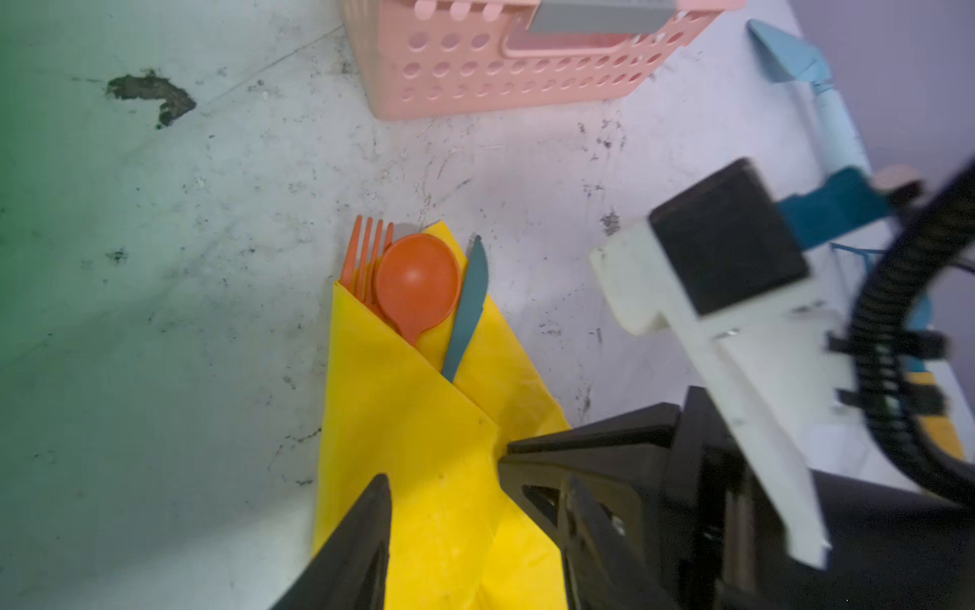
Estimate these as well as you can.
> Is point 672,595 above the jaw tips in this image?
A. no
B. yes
A
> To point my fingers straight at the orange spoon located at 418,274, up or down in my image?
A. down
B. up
B
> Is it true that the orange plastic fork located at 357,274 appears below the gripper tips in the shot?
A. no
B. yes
A
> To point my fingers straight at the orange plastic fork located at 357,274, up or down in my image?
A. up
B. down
A
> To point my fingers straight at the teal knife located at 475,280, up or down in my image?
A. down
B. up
B
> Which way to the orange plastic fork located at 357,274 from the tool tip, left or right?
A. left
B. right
A
